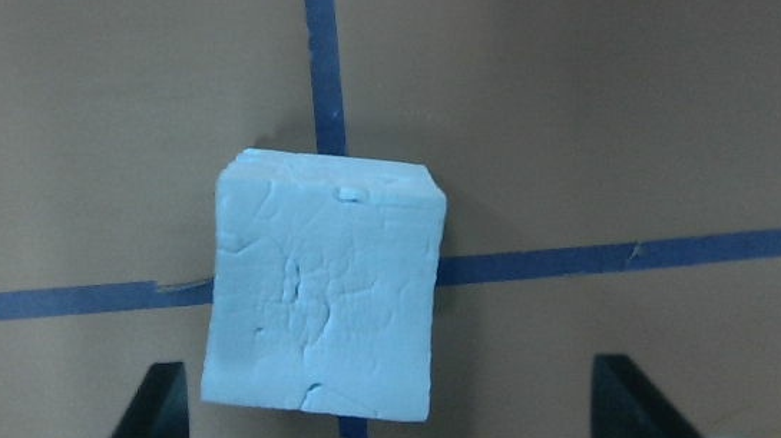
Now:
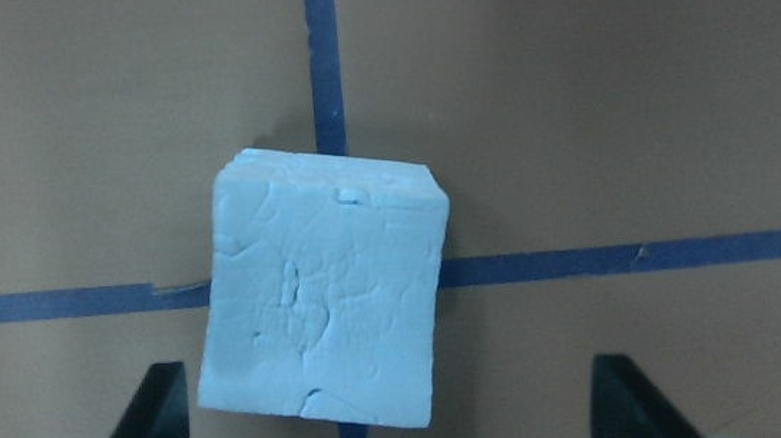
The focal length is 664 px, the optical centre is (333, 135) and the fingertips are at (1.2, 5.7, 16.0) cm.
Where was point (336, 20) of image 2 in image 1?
[336, 23]
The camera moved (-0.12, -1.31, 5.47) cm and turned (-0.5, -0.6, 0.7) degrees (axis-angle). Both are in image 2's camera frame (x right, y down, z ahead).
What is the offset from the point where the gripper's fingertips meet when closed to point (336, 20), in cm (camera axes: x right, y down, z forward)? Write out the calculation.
Same point in image 1: (336, 23)
Lens distortion: small
With the camera's turn undone = (336, 23) rotated by (0.5, 0.6, -0.7) degrees = (342, 17)
Parallax in x = 342 - 336 = 6 px, too small to triangulate
Depth ≈ 18.7 cm
Right of the camera = (x - centre x) × depth / focal length = (336 - 333) × 18.7 / 664 = 0.1 cm
Down from the camera = (y - centre y) × depth / focal length = (20 - 135) × 18.7 / 664 = -3.2 cm
Offset = (right, down, depth) - fingertips = (0.1, -3.2, 18.7) - (1.2, 5.7, 16.0) = (-1.1, -8.9, 2.7) cm
Would closing now pinch that exact spot? no
